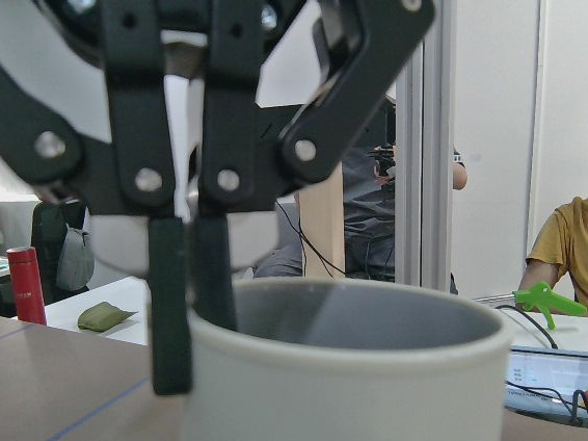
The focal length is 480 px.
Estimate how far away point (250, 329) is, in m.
0.165
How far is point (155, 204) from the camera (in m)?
0.106
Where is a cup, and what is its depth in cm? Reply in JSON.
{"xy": [356, 389], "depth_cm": 8.7}
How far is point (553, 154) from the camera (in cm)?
216.5
